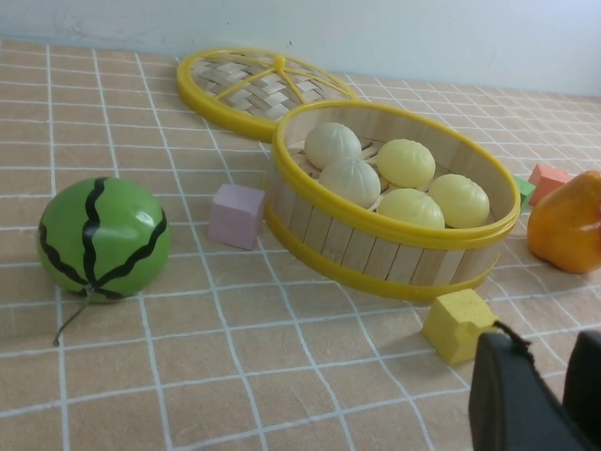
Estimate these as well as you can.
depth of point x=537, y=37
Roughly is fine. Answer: about 36 inches
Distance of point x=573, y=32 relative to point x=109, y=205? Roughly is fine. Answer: about 35 inches
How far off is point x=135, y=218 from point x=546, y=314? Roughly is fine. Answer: about 13 inches
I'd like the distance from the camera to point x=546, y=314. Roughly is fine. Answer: about 18 inches
